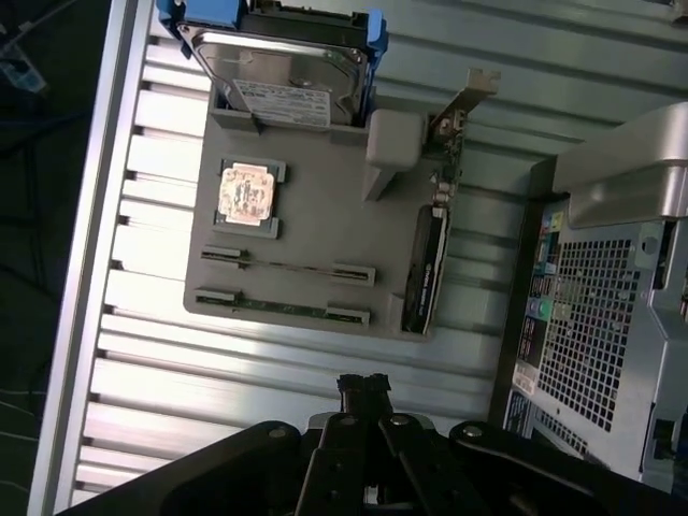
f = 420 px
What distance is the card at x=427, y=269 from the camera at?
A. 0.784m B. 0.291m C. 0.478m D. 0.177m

B

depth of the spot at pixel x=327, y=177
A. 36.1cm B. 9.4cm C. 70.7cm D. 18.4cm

A

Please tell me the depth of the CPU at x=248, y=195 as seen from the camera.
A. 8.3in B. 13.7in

B

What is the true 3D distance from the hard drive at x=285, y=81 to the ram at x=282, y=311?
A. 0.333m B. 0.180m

B

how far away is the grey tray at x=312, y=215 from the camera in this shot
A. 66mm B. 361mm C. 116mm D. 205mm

B

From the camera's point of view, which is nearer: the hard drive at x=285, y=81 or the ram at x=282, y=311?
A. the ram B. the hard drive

B

